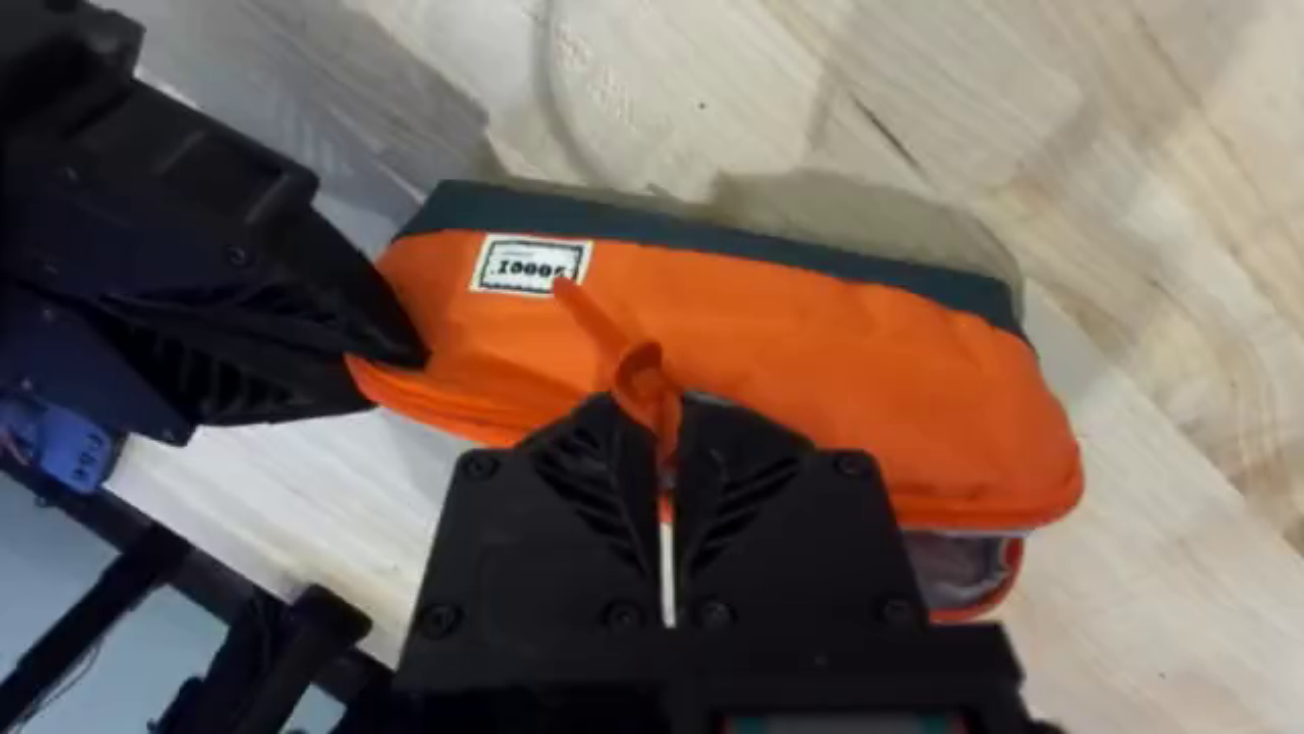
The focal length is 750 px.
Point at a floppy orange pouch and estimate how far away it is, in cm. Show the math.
Location: (563, 292)
Opposite edges: (401, 233), (1079, 491)
Size in the image = √((1079 − 401)² + (491 − 233)²) = 725 px
Real size ≈ 22.3 cm
Depth = focal length × real size / size in the image = 750 × 22.3 / 725 = 23.1 cm
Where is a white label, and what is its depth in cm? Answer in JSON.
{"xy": [522, 261], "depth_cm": 23.7}
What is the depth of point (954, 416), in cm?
19.7
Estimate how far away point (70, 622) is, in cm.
119.3
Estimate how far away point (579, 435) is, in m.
0.176
